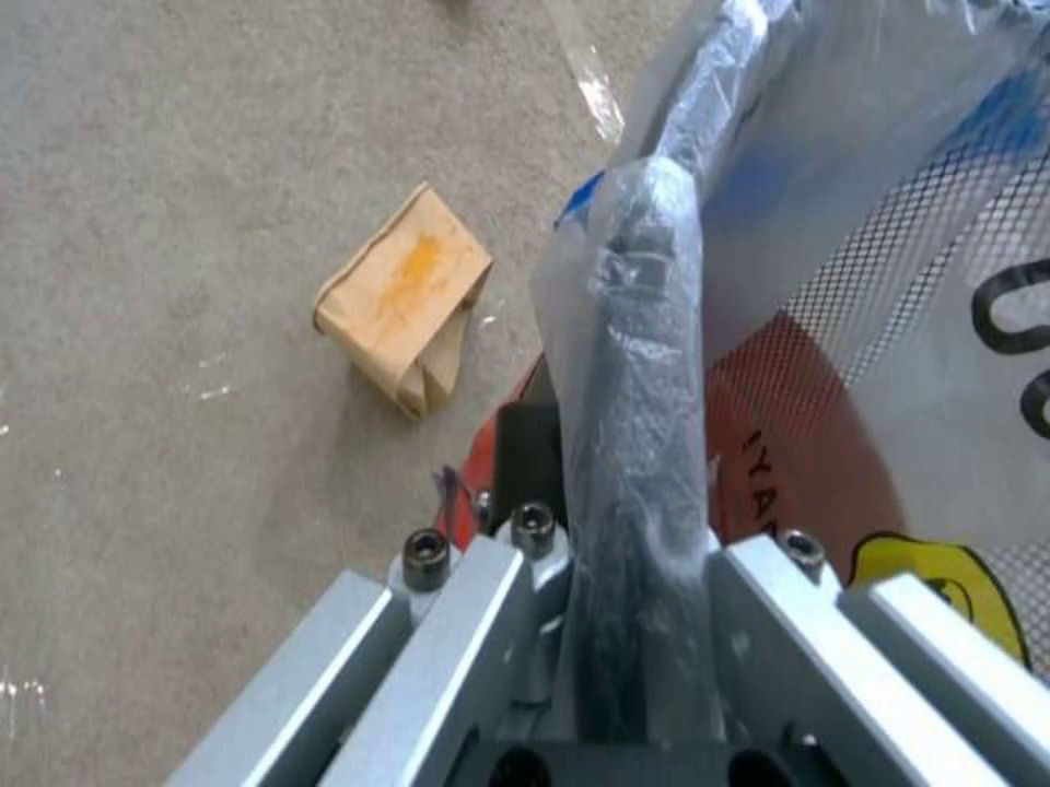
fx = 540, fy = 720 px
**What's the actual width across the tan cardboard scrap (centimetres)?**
About 13.4 cm.

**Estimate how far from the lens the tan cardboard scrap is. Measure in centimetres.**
About 40.2 cm.

